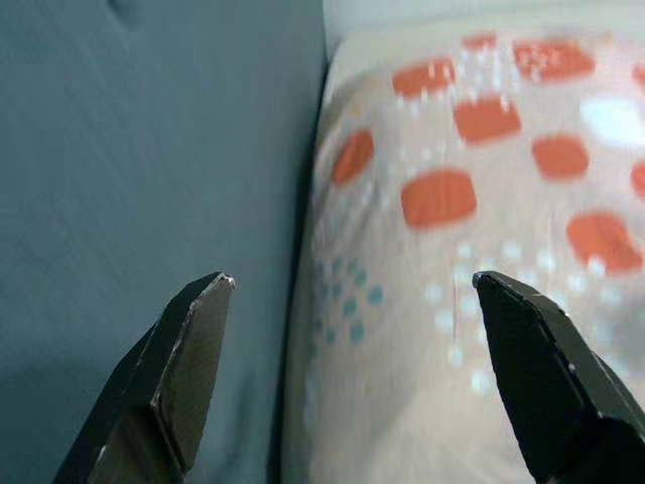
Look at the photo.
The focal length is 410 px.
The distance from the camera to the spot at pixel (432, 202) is 33.1 centimeters.
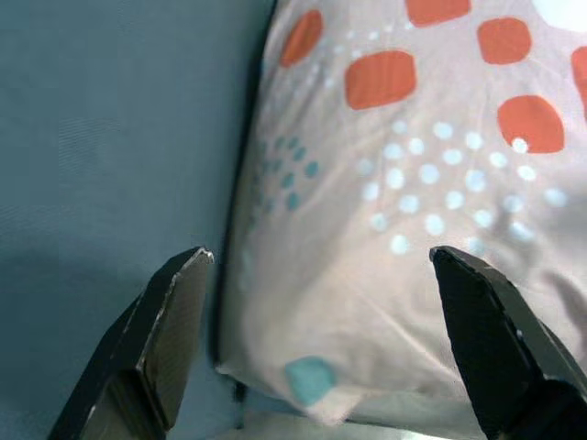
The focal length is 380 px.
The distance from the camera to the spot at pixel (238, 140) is 42.0 centimeters.
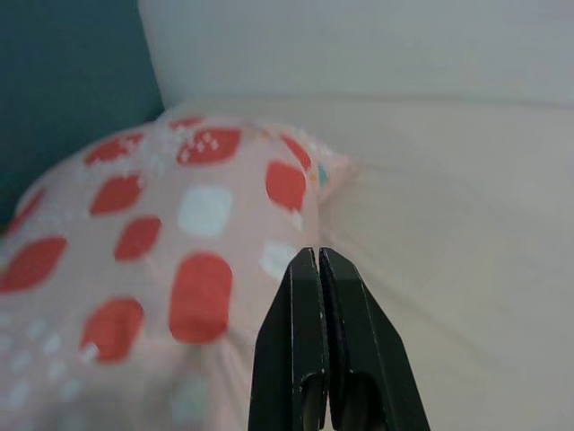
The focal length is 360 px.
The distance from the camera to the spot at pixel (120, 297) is 27.2 centimeters.
